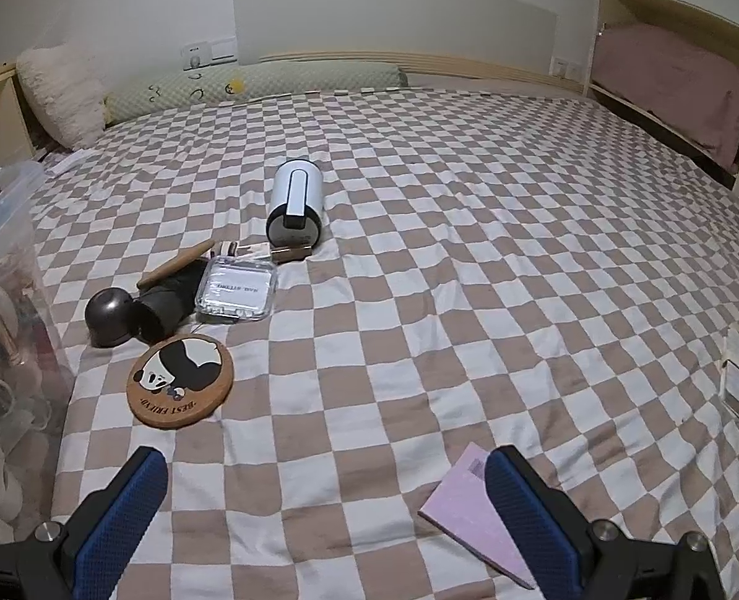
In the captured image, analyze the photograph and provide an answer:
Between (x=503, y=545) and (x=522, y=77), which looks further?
(x=522, y=77)

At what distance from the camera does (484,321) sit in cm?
34.7

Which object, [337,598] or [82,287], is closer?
[337,598]

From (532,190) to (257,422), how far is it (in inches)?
21.95

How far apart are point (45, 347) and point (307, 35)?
3.766 feet

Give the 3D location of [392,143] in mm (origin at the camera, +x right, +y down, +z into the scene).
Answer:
(48, -295, 676)

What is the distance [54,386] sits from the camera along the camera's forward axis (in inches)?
8.95

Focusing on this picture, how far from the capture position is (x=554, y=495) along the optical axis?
0.256ft

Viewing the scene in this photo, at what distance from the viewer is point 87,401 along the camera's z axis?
0.254m

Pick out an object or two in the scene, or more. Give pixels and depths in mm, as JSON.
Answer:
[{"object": "dark round cap", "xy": [111, 318], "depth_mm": 294}, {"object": "brown-and-white checked cover", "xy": [451, 289], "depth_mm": 373}, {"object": "flat pale purple box", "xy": [476, 511], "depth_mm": 214}, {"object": "round wooden panda coaster", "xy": [180, 381], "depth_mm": 273}]

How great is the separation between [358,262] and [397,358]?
132 mm

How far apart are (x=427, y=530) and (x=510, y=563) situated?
61 millimetres

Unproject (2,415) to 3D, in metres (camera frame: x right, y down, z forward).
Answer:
(-0.235, 0.068, 0.149)

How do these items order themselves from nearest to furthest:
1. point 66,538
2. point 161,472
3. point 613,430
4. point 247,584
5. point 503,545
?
point 66,538, point 161,472, point 247,584, point 503,545, point 613,430

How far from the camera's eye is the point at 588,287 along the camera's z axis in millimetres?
405

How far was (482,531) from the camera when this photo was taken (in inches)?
7.99

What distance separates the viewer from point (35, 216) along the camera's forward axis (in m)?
0.463

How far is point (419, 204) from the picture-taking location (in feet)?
1.669
